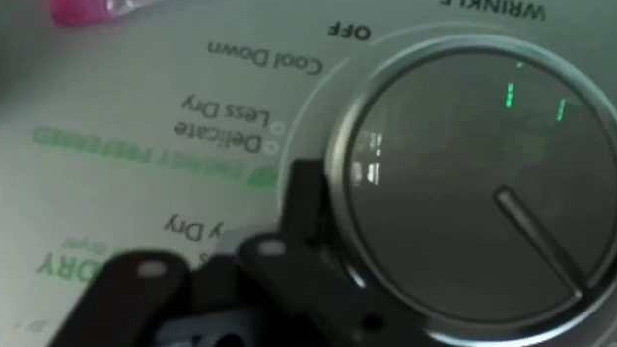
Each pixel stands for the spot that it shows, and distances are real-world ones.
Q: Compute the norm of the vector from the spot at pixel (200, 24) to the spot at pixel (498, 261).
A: 9.2 cm or so.
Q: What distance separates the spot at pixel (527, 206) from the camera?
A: Estimated at 14.3 cm.
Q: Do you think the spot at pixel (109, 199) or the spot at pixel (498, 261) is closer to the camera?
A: Going with the spot at pixel (498, 261).
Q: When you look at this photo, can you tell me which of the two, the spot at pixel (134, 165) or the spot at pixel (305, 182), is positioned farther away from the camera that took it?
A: The spot at pixel (134, 165) is the farther one.
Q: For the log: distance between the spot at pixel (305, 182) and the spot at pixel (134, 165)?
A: Just about 4.9 cm.
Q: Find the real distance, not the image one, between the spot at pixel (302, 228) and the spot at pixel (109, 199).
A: roughly 6.3 cm
